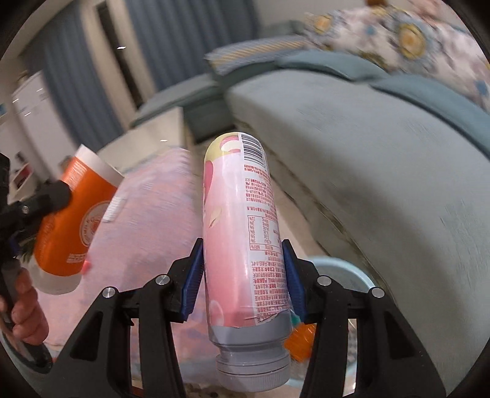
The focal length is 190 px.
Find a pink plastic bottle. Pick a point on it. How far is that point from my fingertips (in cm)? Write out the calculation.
Where the fingertips would meet: pixel (246, 251), depth ~ 12.9 cm
Pink plastic bottle: pixel (247, 297), depth ~ 8.2 cm
Forward = object depth - fingertip depth = 8.2 - 12.9 = -4.7 cm
Right of the fingertips ~ 0.0 cm
Down from the fingertips ~ 1.1 cm
Straight-line distance = sqrt(forward**2 + right**2 + down**2) = sqrt((-4.7)**2 + 0.0**2 + 1.1**2) = 4.8 cm
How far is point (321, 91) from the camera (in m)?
0.538
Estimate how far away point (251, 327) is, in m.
0.073
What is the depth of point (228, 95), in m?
1.041
